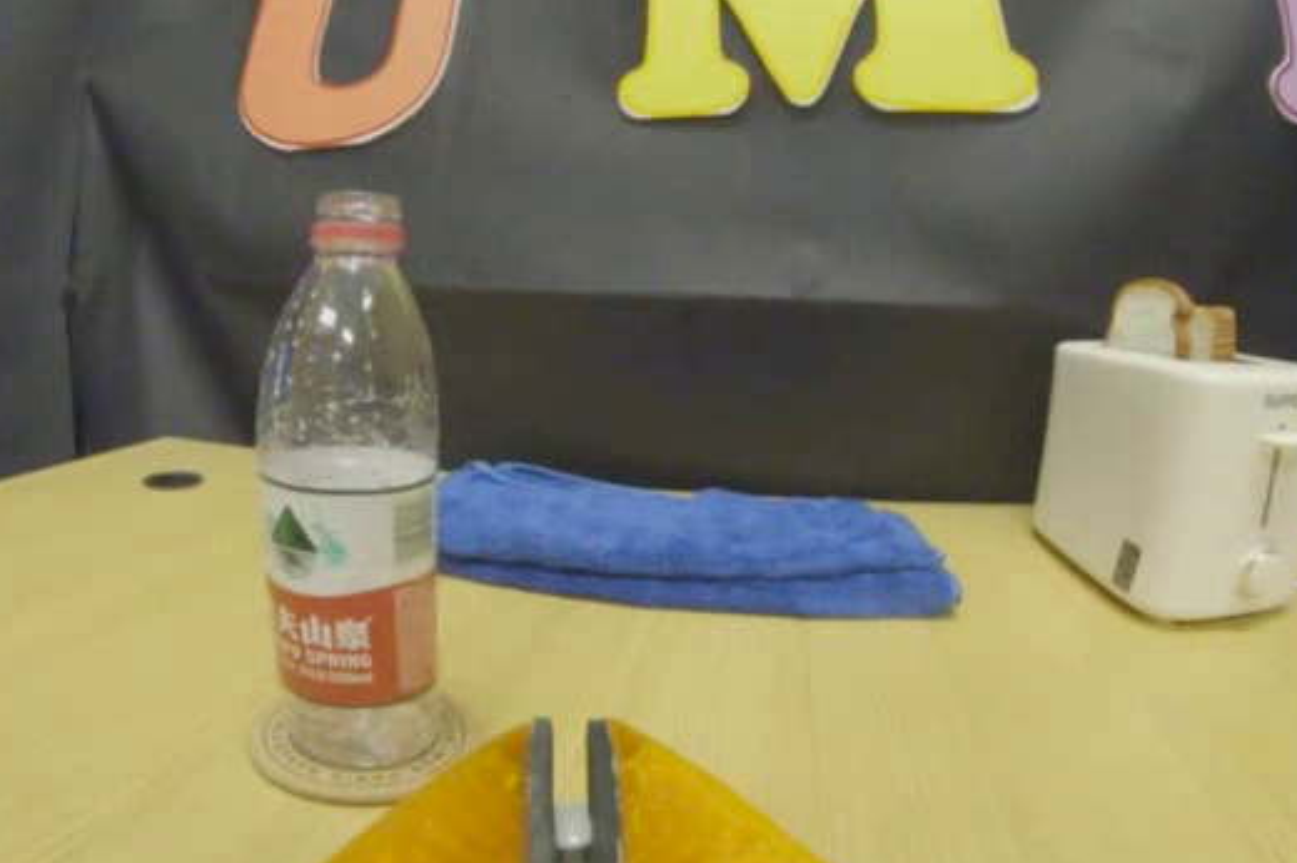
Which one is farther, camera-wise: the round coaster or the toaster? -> toaster
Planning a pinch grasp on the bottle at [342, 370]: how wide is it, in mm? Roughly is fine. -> 56
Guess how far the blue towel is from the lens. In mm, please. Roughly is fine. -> 557
